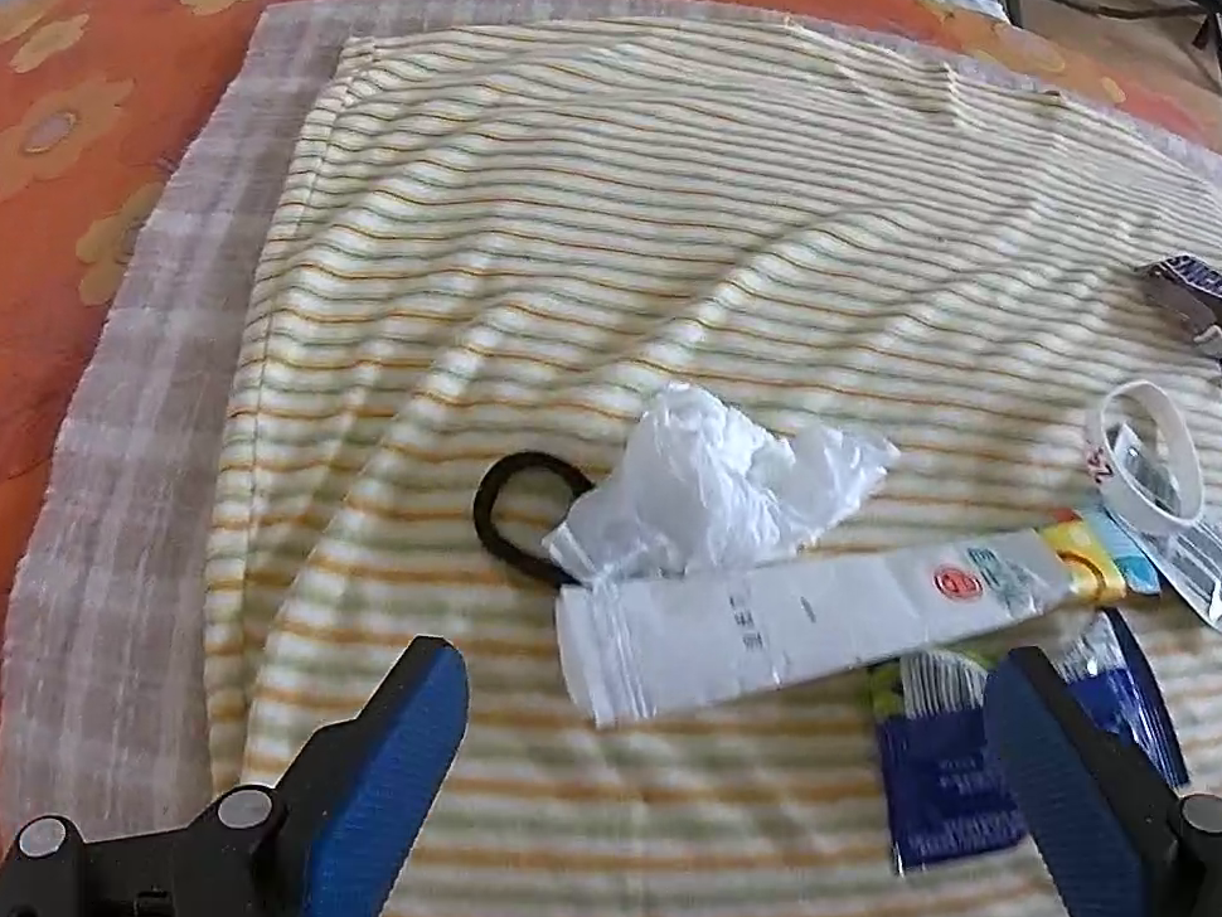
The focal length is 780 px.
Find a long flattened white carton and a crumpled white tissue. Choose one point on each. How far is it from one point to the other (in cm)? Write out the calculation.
Long flattened white carton: at (805, 622), depth ≈ 19.7 cm
Crumpled white tissue: at (730, 484), depth ≈ 19.7 cm
Gap across the image ≈ 4.1 cm
Depth gap = 19.7 - 19.7 = 0.0 cm
Straight-line distance = √(gap across the image² + depth gap²) = √(4.1² + 0.0²) = 4.1 cm
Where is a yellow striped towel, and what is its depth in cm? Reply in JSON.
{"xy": [591, 257], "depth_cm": 26.5}
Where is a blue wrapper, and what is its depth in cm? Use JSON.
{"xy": [944, 774], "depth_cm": 19.1}
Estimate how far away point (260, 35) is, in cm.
30.4
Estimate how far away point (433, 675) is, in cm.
10.0
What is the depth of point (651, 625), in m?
0.193
